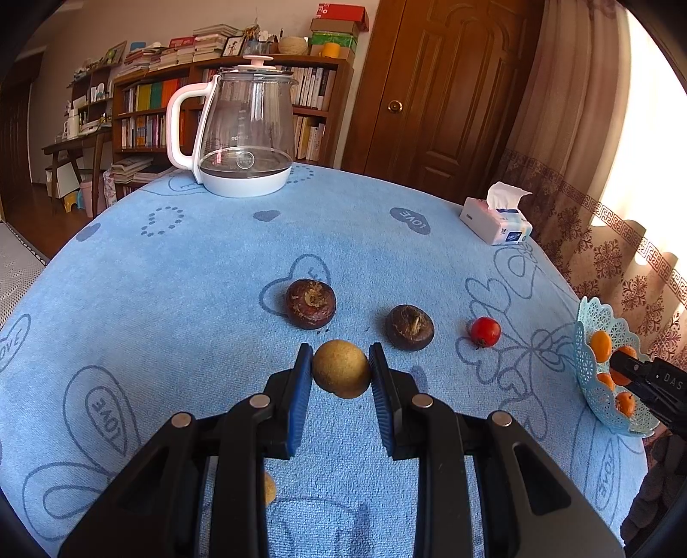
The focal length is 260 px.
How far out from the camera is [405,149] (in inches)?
47.79

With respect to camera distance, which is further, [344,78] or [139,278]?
[344,78]

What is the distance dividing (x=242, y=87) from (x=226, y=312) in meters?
0.29

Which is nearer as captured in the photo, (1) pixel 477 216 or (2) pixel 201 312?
(2) pixel 201 312

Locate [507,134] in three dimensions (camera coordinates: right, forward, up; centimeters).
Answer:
(88.7, 102.9, 79.4)

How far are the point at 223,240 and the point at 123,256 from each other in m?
0.11

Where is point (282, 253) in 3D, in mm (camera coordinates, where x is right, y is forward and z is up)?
(-58, 258, 30)

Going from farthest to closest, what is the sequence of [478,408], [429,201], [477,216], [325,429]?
[429,201], [477,216], [478,408], [325,429]

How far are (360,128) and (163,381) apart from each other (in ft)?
4.55

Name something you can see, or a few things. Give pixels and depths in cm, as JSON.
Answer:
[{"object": "blue worktop", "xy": [215, 301], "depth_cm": 19.5}, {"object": "tan round fruit", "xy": [341, 374], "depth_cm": 10.5}]

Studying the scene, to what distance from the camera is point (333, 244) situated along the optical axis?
0.29 metres

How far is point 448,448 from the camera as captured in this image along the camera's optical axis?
55 millimetres

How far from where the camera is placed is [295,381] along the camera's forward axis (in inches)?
3.45

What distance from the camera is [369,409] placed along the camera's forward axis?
0.517 ft

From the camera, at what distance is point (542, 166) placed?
2.447 feet

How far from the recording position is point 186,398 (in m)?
0.13

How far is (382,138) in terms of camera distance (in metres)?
1.21

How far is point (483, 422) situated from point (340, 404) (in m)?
0.11
